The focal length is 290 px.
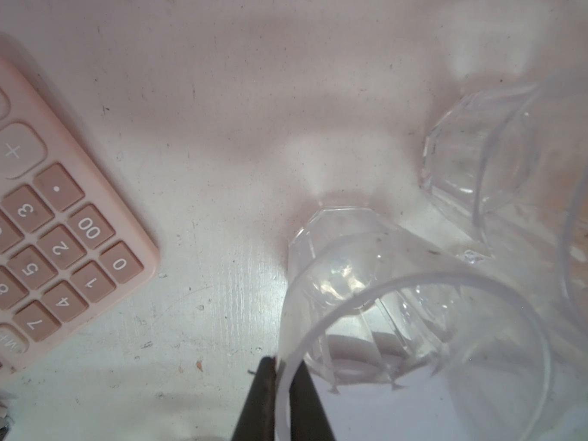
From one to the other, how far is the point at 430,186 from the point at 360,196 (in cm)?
3.8

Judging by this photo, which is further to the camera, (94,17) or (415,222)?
(415,222)

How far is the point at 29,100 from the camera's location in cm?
12.0

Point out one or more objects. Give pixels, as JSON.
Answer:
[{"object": "clear faceted glass", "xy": [381, 316]}]

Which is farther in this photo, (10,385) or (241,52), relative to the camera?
(10,385)

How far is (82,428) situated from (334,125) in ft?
0.81

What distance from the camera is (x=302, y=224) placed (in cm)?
16.2

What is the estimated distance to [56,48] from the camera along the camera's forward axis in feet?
0.41

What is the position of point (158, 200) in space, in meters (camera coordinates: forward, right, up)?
(0.150, -0.072, 0.010)

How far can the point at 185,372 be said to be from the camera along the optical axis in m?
0.19

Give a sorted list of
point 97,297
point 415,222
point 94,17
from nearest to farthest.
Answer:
point 94,17, point 97,297, point 415,222

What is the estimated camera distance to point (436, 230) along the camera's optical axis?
0.17 metres

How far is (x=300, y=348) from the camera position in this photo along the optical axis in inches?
3.27

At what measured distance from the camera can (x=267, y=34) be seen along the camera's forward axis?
0.431 feet

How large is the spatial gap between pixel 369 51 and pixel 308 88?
0.108 feet

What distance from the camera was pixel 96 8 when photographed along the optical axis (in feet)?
0.40

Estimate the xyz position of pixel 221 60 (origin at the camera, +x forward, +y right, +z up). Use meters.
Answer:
(0.133, -0.034, 0.071)

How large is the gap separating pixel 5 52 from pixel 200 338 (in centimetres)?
16.7
